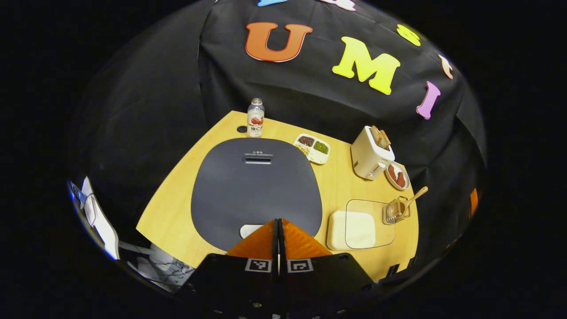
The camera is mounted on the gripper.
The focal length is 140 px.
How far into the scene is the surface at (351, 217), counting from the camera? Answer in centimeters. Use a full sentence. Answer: From the viewpoint of this photo, the surface at (351, 217) is 34 centimeters away.
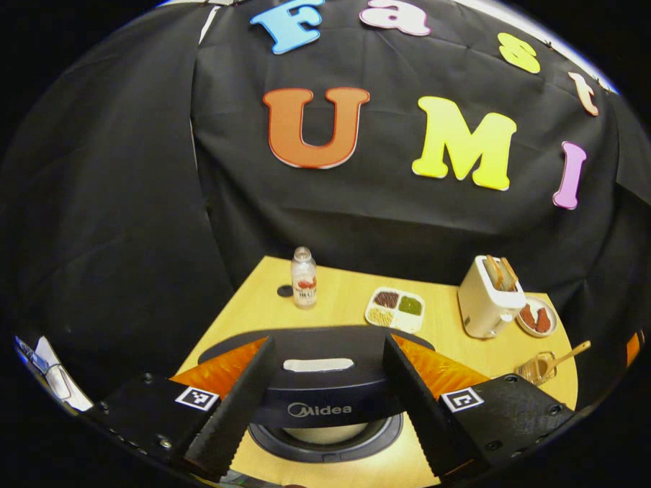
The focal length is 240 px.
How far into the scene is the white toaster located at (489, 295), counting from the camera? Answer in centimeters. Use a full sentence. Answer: From the viewpoint of this photo, the white toaster located at (489, 295) is 40 centimeters away.
